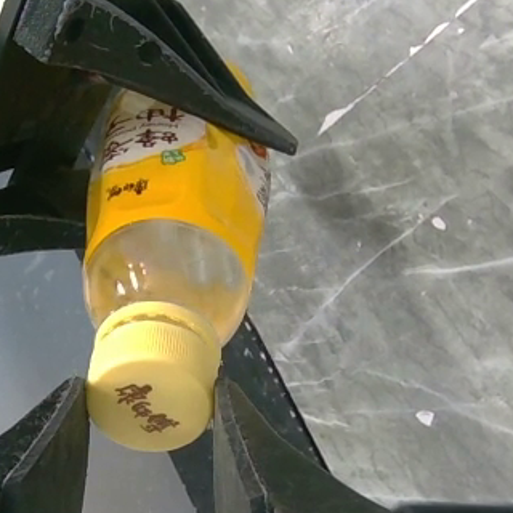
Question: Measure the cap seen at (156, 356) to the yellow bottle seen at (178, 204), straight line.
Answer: 6.0 cm

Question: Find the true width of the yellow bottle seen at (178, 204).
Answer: 4.8 cm

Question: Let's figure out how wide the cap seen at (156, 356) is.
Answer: 2.7 cm

